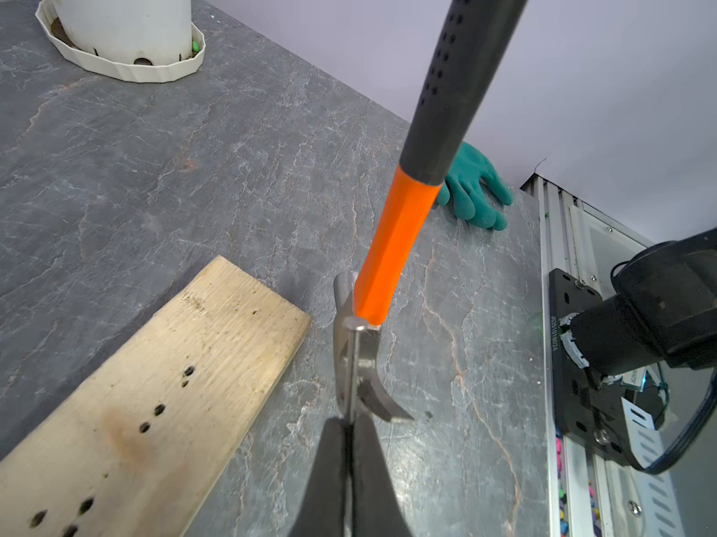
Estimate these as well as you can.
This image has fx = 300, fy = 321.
> what is distance of the surface at 215,455 to the camera
Tell me briefly.
Estimated at 14.8 centimeters.
> What is the depth value of the surface at 579,517? Tell me briefly.
About 24.5 centimeters from the camera.
> Work out whether the desk located at 46,163 or the wooden board located at 139,408 is the more distant one. Tell me briefly.
The desk, I'd say.
> If I'm looking through this camera, how far away is the surface at 198,200? Tell me briefly.
About 27.0 centimeters from the camera.
> For the log: distance between the wooden board located at 139,408 and the surface at 17,143? Tell me briefly.
Straight line: 25.8 centimeters.
> The surface at 64,37 to the desk located at 46,163, how far? Tell me briefly.
Roughly 16.5 centimeters in a straight line.
